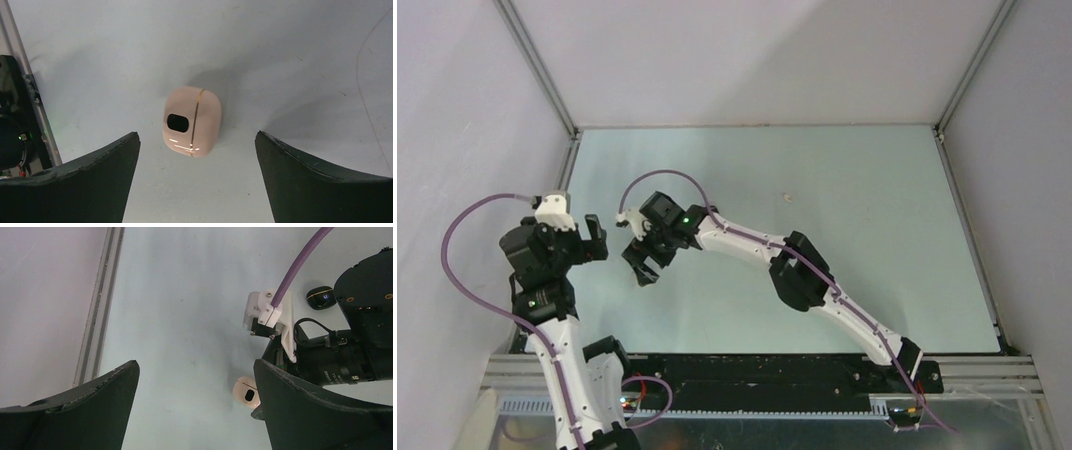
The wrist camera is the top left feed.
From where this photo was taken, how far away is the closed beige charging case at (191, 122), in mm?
Roughly 143 mm.
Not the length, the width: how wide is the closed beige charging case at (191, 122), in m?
Approximately 0.043 m.
